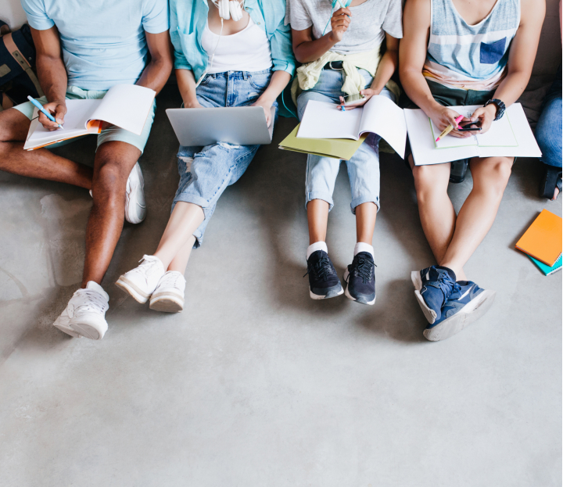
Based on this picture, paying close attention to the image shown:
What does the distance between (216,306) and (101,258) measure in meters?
0.48

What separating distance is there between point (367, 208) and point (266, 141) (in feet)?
1.72

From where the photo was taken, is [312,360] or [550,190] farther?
[550,190]

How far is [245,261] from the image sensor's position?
5.05ft

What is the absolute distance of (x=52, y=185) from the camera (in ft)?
6.03

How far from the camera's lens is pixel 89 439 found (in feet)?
3.81

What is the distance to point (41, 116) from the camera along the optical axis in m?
1.43

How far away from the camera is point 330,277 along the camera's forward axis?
4.34 feet

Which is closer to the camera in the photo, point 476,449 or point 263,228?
point 476,449

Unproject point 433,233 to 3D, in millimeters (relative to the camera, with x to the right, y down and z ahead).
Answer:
(605, -40, 1465)

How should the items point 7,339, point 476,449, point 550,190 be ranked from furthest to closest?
point 550,190 > point 7,339 > point 476,449

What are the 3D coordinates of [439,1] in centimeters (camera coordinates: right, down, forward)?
(65, -99, 151)

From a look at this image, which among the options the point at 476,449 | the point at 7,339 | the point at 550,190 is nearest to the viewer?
the point at 476,449

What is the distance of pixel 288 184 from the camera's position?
1.79m

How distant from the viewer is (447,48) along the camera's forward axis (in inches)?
61.3

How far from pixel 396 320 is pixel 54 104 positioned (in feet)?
5.34

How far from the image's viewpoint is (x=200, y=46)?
65.6 inches

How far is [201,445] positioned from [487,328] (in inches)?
41.5

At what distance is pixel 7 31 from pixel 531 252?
2671 mm

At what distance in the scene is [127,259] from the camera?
157 centimetres

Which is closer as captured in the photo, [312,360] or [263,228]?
[312,360]

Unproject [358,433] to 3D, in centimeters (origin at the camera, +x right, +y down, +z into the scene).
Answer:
(24, 59, 115)

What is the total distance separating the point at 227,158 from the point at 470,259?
42.4 inches
